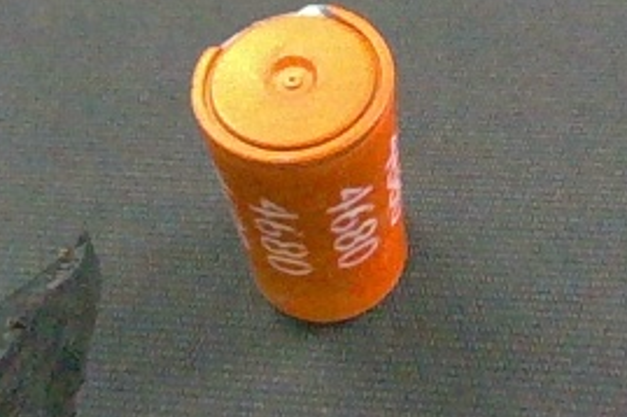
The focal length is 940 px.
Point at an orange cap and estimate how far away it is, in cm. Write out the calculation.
Pixel: (301, 168)
Edges: (229, 198), (397, 135)
Apparent size = √((397 − 229)² + (198 − 135)²) = 179 px
Actual size ≈ 4.1 cm
Distance = focal length × actual size / apparent size = 940 × 4.1 / 179 = 21.5 cm
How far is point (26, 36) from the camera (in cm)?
34.6
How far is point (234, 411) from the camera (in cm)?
24.4
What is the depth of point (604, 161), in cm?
29.0
